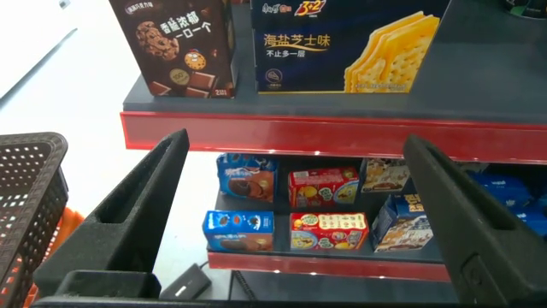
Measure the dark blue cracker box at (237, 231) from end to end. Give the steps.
Actual size: about 13.2 cm
Edges: (203, 231), (273, 231)
Size in pixels = 273 - 203 = 70 px
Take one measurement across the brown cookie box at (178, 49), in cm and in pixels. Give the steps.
Actual size: about 9.1 cm
Edges: (132, 49), (233, 49)
Size in pixels = 233 - 132 = 101 px
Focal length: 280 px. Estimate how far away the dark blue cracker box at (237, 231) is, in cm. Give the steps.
Depth = focal length * actual size / size in pixels = 280 * 13.2 / 70 = 52.8 cm
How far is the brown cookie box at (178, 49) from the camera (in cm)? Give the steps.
Depth = focal length * actual size / size in pixels = 280 * 9.1 / 101 = 25.2 cm
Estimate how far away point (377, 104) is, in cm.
27.9
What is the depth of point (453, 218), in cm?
9.1
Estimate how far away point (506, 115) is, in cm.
26.7
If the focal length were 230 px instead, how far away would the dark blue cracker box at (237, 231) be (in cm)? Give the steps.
Depth = focal length * actual size / size in pixels = 230 * 13.2 / 70 = 43.4 cm
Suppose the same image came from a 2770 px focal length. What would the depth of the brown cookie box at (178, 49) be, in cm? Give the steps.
Depth = focal length * actual size / size in pixels = 2770 * 9.1 / 101 = 249.6 cm
